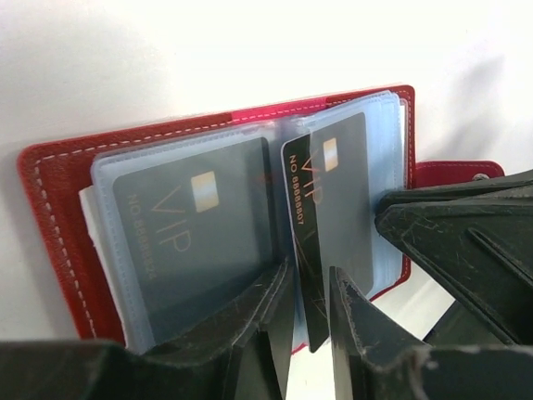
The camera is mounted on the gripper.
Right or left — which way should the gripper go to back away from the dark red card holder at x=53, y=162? Right.
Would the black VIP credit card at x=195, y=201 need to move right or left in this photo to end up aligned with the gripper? Right.
